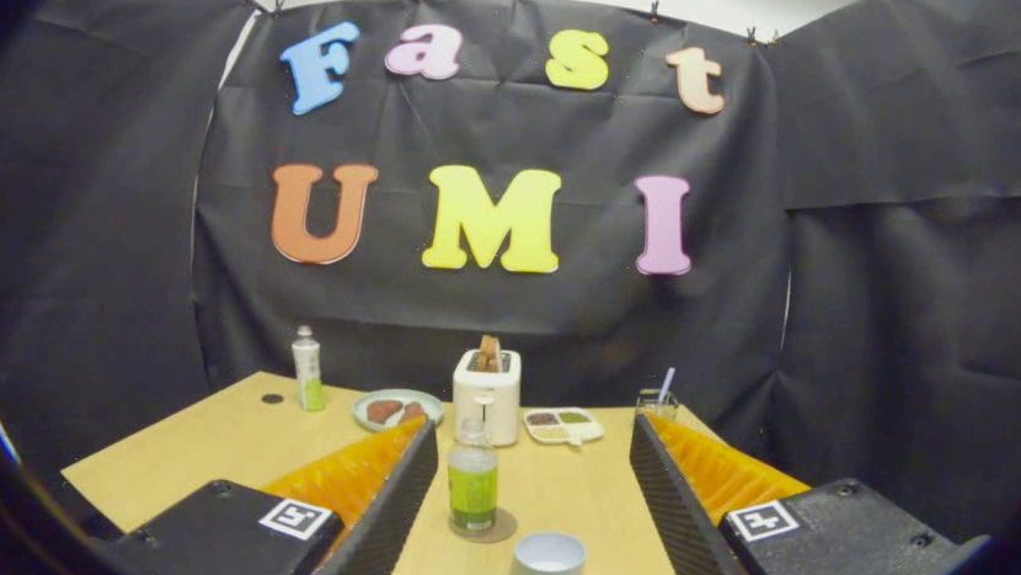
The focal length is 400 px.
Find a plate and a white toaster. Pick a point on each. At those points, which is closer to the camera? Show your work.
Plate: pixel (402, 394), depth ≈ 83.6 cm
White toaster: pixel (474, 382), depth ≈ 67.8 cm
Depths: 67.8 < 83.6
Answer: white toaster
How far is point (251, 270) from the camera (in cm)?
89.3
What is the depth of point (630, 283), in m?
1.004
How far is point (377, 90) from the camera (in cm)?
100.2
